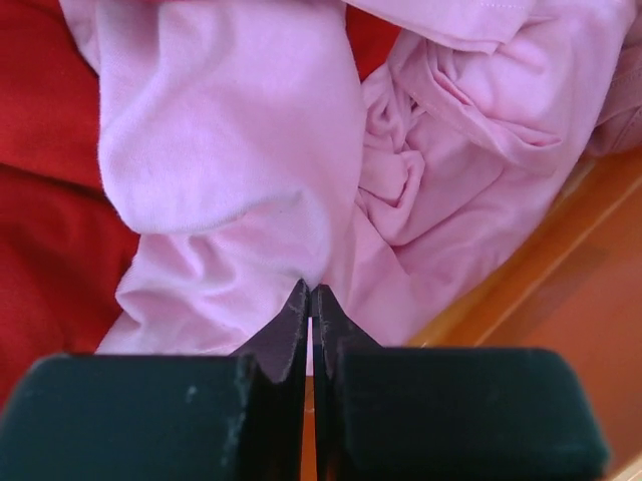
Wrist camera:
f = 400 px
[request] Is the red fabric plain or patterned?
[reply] Plain, solid color
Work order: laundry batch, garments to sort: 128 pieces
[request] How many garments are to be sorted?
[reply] The work order lists 128 pieces to sort.
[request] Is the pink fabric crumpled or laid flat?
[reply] Crumpled
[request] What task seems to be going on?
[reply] The gripper seems to be handling or picking up pieces of clothing or cloth.
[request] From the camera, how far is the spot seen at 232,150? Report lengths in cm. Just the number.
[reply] 12.3
